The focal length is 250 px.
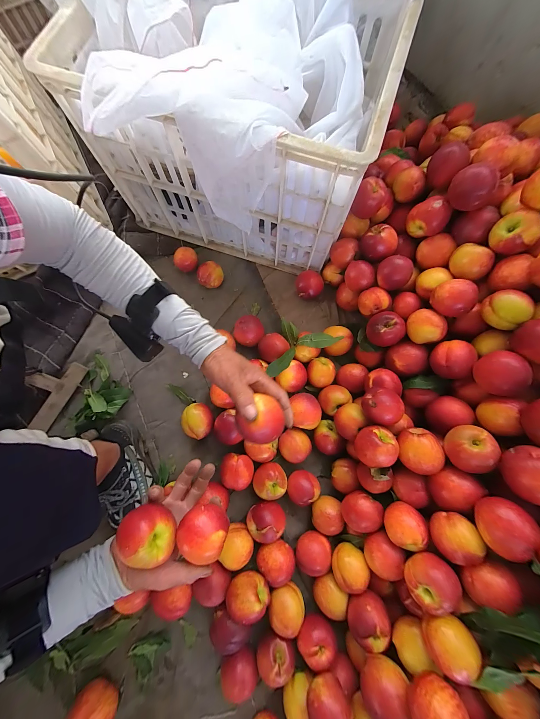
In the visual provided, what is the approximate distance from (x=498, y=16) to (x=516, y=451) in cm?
102.8

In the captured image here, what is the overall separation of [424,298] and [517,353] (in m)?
0.164

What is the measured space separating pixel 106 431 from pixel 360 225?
65.2cm

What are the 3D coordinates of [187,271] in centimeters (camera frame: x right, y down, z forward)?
(-19.7, -21.1, 58.8)

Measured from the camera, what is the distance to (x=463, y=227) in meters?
0.429

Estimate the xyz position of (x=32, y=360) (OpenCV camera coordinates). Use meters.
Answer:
(-0.502, 0.003, 0.520)

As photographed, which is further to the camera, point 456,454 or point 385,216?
point 385,216

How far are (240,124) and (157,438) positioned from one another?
21.18 inches

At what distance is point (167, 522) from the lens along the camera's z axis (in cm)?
27.6

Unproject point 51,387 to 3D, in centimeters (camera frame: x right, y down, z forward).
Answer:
(-44.3, 5.7, 49.9)

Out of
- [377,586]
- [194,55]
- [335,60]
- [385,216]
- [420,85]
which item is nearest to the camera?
[194,55]

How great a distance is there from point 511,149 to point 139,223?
2.418 feet

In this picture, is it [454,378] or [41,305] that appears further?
[41,305]

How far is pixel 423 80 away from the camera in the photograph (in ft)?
2.534

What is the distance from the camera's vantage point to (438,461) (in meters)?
0.362

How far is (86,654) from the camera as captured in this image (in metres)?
0.410

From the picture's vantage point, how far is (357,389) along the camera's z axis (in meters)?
0.503

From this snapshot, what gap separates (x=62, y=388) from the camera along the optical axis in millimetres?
506

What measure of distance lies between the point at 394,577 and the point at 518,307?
1.427ft

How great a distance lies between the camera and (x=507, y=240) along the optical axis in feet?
1.248

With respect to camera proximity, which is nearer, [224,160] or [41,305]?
[224,160]

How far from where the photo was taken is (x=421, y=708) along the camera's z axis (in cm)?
27.7

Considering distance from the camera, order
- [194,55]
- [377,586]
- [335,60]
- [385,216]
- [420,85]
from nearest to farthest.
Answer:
[194,55]
[335,60]
[377,586]
[385,216]
[420,85]
